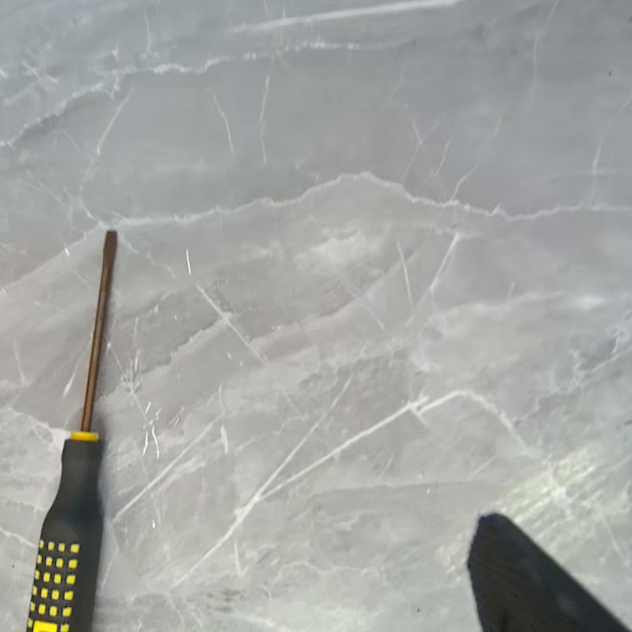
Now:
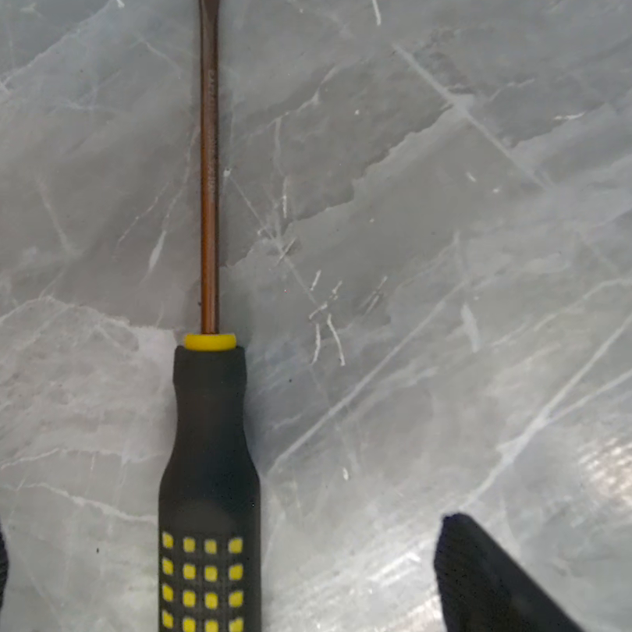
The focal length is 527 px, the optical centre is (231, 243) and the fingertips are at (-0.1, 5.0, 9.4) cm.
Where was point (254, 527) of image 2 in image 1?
[93, 546]
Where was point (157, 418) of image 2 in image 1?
[55, 483]
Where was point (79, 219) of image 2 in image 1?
[31, 365]
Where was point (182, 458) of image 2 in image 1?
[57, 499]
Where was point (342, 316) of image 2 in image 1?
[160, 429]
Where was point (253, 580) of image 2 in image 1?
[85, 575]
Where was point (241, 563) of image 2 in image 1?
[76, 559]
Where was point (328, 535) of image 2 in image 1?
[141, 563]
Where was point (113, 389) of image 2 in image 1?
[35, 464]
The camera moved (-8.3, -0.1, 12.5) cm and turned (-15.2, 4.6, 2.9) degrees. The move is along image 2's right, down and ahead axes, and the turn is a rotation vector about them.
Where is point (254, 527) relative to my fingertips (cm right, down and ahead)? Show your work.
In image 1: (93, 546)
Lens distortion: small
Without the rotation = (93, 546) rotated by (15.2, -4.6, -2.9) degrees = (75, 392)
Shift in x = 75 − 254 = -179 px
Pixels from centre = 75 − 231 = -156 px
Depth = (focal length × move right − pixels from centre × move ahead) ÷ shift = (527 × (-8.3) − (-156) × 12.5) ÷ (-179) = (-4374.1 − (-1950)) ÷ (-179) = -2424.1 ÷ (-179) = 13.5 cm
Right of the camera ≈ 0.6 cm
Down from the camera ≈ 6.8 cm
Offset = (right, down, depth) − fingertips = (0.6, 6.8, 13.5) − (-0.1, 5.0, 9.4) = (0.7, 1.8, 4.1) cm
Would closing now pinch that exact spot? no
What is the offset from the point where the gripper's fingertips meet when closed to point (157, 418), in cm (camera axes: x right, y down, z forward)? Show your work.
In image 1: (55, 483)
Lens distortion: small
Without the rotation = (55, 483) rotated by (15.2, -4.6, -2.9) degrees = (31, 342)
Shift in x = 31 − 157 = -126 px
Pixels from centre = 31 − 231 = -200 px
Depth = (focal length × move right − pixels from centre × move ahead) ÷ shift = (527 × (-8.3) − (-200) × 12.5) ÷ (-126) = (-4374.1 − (-2500)) ÷ (-126) = -1874.1 ÷ (-126) = 14.9 cm
Right of the camera ≈ -2.1 cm
Down from the camera ≈ 4.6 cm
Offset = (right, down, depth) − fingertips = (-2.1, 4.6, 14.9) − (-0.1, 5.0, 9.4) = (-2.0, -0.4, 5.5) cm
Would closing now pinch that exact spot? no
